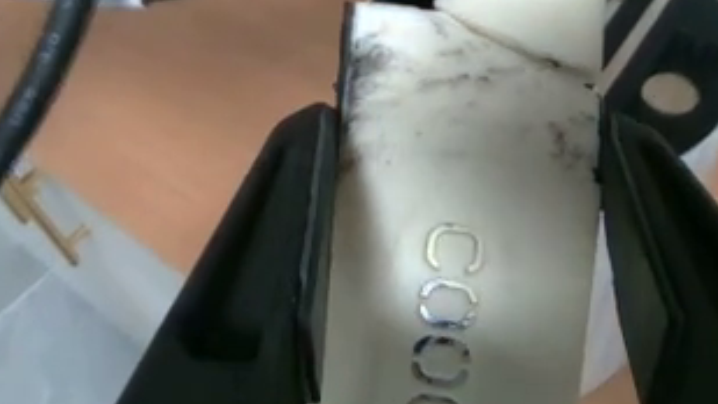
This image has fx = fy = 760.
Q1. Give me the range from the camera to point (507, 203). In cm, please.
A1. 13.2 cm.

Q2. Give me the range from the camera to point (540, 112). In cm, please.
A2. 13.5 cm.

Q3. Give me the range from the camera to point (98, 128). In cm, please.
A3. 60.6 cm.

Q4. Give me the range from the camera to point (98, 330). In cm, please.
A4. 134.8 cm.

